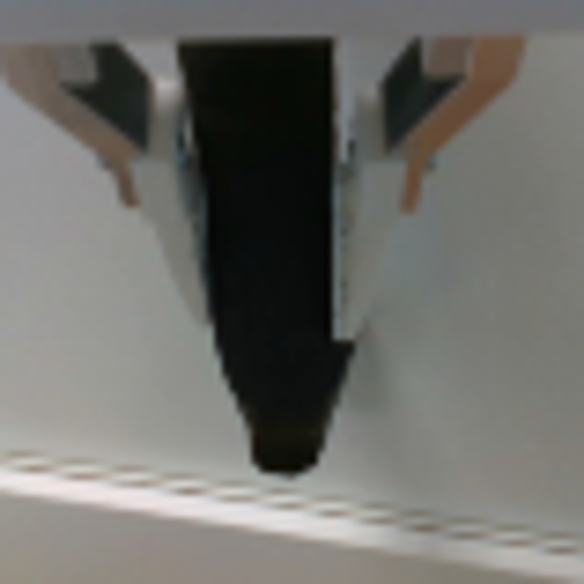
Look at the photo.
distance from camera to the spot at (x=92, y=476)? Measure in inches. The spot at (x=92, y=476) sits about 14.7 in away.
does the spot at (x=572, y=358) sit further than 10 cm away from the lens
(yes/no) yes
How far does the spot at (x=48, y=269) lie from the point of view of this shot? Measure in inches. The depth is 12.7 in.
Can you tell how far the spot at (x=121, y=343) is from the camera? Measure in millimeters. 342 mm from the camera.
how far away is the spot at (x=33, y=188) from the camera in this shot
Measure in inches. Estimated at 11.8 in.
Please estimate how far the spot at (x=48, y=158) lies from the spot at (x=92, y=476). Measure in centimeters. About 16.0 cm.
